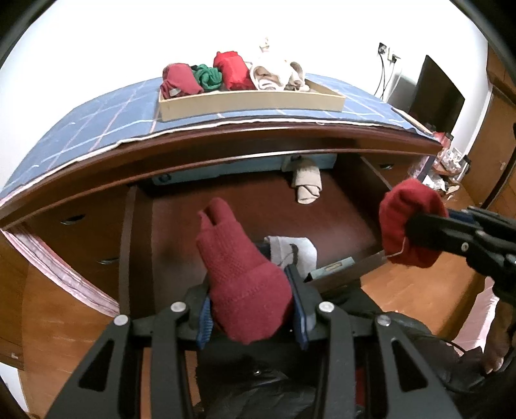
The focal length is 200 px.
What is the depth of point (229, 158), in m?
0.25
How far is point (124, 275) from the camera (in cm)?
17.5
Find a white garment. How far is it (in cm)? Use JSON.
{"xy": [287, 250], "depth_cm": 26.6}
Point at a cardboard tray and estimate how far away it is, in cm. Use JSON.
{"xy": [323, 99], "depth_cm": 27.2}
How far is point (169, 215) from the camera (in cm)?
34.5
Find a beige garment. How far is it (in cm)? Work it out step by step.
Position in the image: (307, 175)
Edge pixels: (292, 181), (321, 181)
Size in pixels = 321 − 292 = 29 px
True size ≈ 6.2 cm
Depth = focal length × true size ÷ size in pixels = 200 × 6.2 ÷ 29 = 42.8 cm
